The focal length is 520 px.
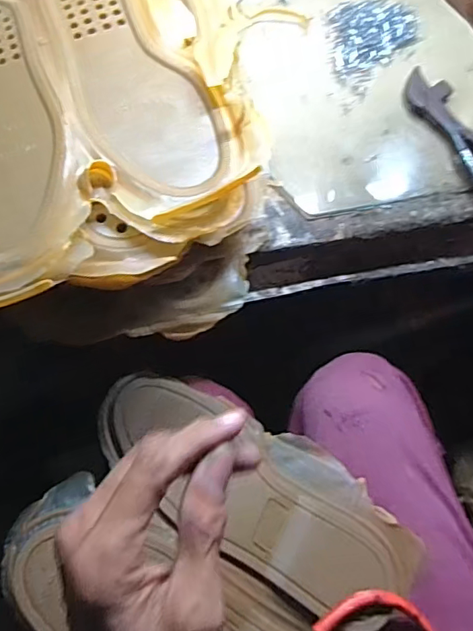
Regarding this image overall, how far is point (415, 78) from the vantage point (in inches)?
20.68

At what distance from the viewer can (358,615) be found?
46.5cm

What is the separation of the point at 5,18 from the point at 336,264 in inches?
15.82

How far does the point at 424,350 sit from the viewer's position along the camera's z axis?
1143 millimetres

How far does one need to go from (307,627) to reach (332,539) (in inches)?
2.56

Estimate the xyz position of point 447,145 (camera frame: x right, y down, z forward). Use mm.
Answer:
(206, -175, 515)

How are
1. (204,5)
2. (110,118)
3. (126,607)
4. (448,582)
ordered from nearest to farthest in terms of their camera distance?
(126,607), (110,118), (204,5), (448,582)

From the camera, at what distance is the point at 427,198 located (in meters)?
0.511

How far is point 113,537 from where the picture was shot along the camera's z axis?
0.787 ft

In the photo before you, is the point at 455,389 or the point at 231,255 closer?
the point at 231,255

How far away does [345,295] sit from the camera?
1.194 meters

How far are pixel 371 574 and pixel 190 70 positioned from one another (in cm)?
42.8

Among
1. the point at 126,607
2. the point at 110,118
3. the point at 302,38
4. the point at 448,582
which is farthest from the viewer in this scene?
the point at 302,38

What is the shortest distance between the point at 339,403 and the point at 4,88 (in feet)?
1.357

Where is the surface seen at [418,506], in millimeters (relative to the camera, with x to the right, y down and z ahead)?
(149, 152, 496)

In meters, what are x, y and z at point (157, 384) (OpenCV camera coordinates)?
(-0.076, 0.058, 0.494)

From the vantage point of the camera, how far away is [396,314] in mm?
1157

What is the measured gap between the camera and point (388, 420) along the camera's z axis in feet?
1.691

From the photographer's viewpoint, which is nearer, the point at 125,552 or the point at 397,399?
the point at 125,552

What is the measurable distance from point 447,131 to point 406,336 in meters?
0.692

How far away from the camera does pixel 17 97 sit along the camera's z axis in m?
0.366

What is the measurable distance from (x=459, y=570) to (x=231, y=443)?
12.25 inches

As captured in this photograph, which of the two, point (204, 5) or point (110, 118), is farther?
point (204, 5)
